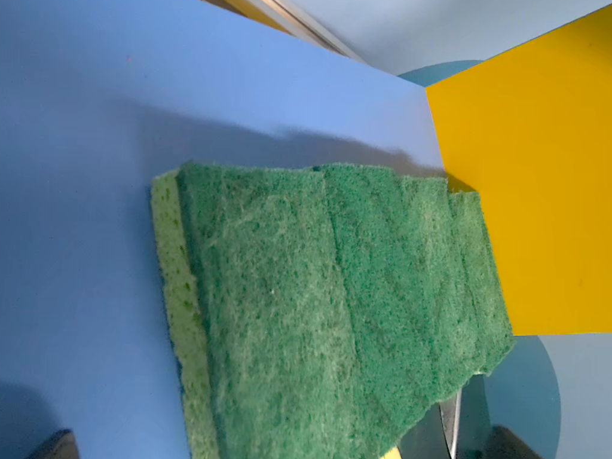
Which one is closer up, the point at 152,240 or the point at 395,24? The point at 152,240.
Checking: how far is the point at 547,391 from my camera right now? 73.0 cm.
Which is at less depth: the point at 524,85 or the point at 110,108? The point at 110,108.
is the point at 137,245 further away than 8 cm from cam
Write 1 for yes and 0 for no. 1
